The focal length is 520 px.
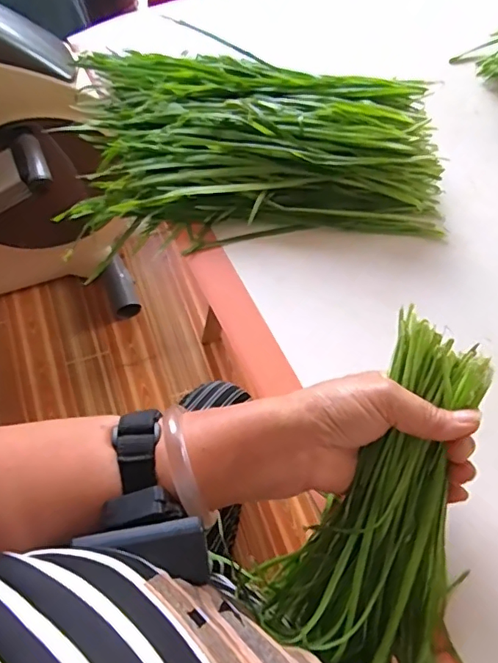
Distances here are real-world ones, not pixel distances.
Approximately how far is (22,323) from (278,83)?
0.902m

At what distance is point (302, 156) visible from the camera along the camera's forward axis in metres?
0.461

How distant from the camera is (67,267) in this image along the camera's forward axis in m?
1.232

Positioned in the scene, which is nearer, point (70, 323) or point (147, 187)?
point (147, 187)

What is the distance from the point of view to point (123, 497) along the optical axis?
286mm

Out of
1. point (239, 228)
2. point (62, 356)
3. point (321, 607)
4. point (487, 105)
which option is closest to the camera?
point (321, 607)

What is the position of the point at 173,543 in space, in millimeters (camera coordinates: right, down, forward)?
(-39, 109, 270)

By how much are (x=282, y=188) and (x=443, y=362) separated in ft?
0.720

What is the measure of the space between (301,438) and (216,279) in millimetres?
201

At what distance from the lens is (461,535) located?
0.363 meters

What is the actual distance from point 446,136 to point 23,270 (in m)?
0.962

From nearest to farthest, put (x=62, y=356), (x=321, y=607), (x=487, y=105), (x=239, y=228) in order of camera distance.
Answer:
(x=321, y=607), (x=239, y=228), (x=487, y=105), (x=62, y=356)

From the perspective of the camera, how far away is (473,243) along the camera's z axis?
490 millimetres

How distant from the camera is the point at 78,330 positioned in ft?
3.892

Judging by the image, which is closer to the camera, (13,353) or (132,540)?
(132,540)

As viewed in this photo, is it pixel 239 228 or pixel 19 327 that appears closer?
pixel 239 228

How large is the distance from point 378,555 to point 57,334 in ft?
3.318

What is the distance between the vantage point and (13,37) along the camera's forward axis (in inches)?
33.80

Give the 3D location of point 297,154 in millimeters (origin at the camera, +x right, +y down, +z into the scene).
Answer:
(42, -156, 460)

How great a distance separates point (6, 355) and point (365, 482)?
1043mm

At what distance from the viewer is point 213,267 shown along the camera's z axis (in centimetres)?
46.4

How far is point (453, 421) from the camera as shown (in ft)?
1.005

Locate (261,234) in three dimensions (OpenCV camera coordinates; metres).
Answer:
(0.011, -0.087, 0.471)
